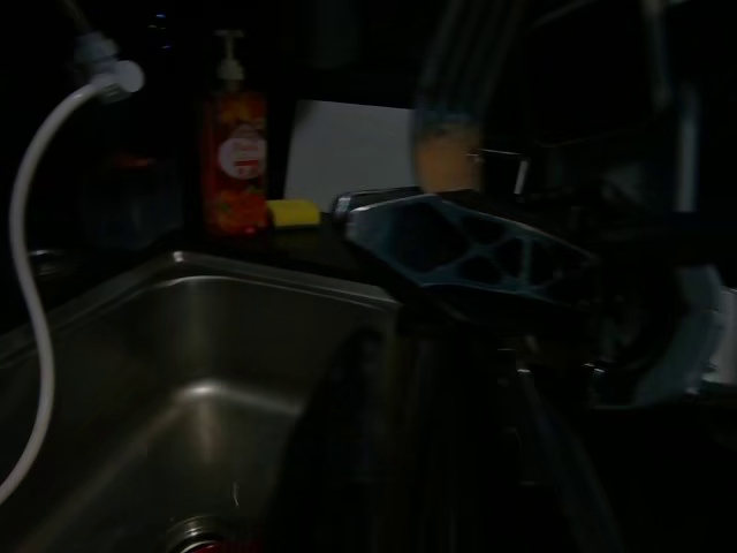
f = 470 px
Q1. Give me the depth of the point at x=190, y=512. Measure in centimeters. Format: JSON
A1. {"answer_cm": 50.5}

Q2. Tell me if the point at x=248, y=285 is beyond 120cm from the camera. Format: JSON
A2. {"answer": false}

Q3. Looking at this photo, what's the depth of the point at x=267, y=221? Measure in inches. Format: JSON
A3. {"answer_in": 28.3}

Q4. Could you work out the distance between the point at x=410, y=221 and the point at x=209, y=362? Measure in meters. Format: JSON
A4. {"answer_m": 0.592}

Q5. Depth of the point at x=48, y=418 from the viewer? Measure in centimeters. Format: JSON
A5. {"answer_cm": 42.2}

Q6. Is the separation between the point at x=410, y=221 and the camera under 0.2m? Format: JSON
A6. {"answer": true}

